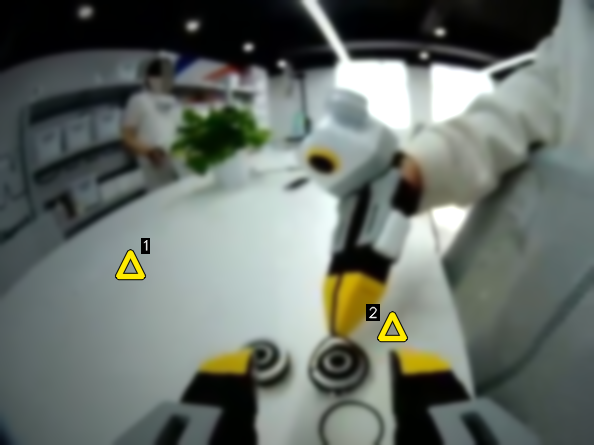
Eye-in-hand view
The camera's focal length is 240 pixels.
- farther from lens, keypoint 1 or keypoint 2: keypoint 1
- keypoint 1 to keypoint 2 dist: 446 millimetres
